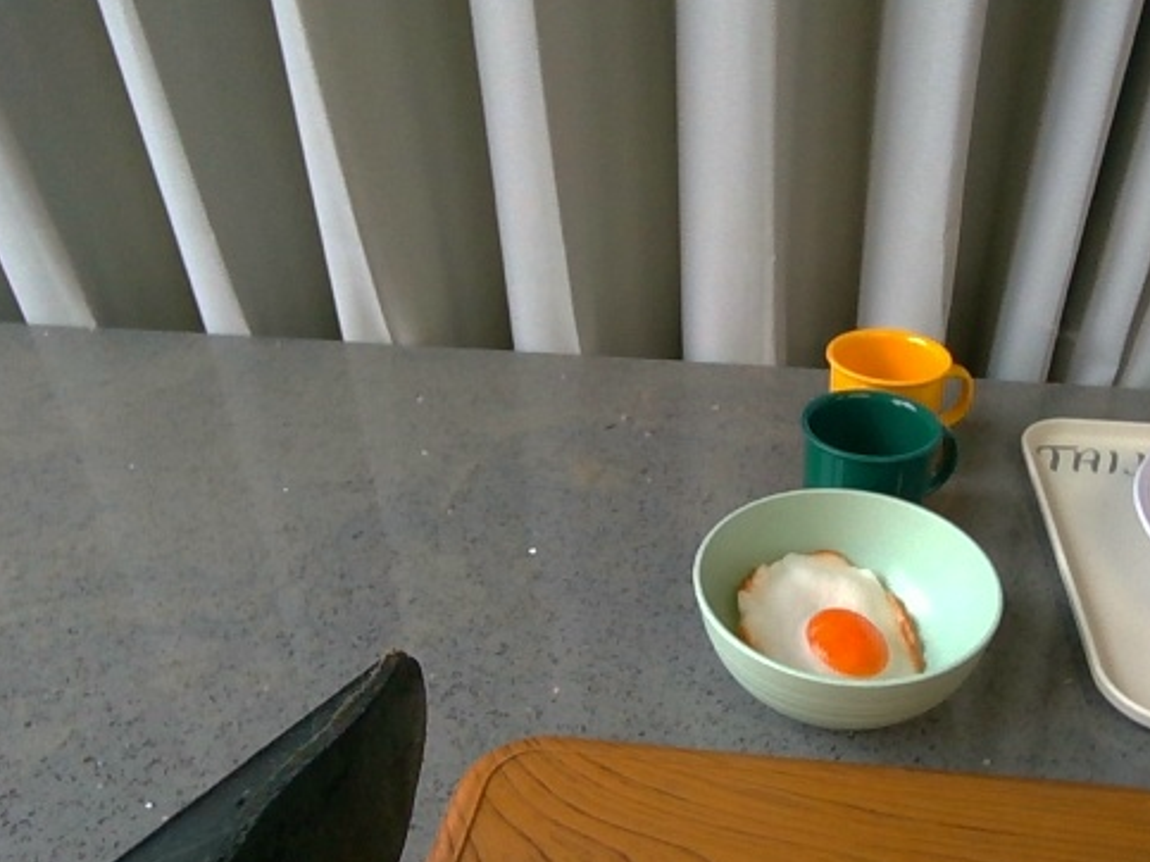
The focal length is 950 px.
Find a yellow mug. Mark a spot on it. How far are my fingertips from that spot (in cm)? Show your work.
Where the fingertips would meet: pixel (795, 688), depth ≈ 10.2 cm
Yellow mug: pixel (891, 360), depth ≈ 61.4 cm
Ahead = object depth - fingertip depth = 61.4 - 10.2 = 51.2 cm
Right of the fingertips ≈ 10.7 cm
Down from the fingertips ≈ -10.4 cm
Total distance = √(ahead² + right² + down²) = √(51.2² + 10.7² + (-10.4)²) = 53.3 cm
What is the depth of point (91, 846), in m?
0.354
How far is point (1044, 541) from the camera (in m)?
0.529
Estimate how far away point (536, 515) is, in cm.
54.2
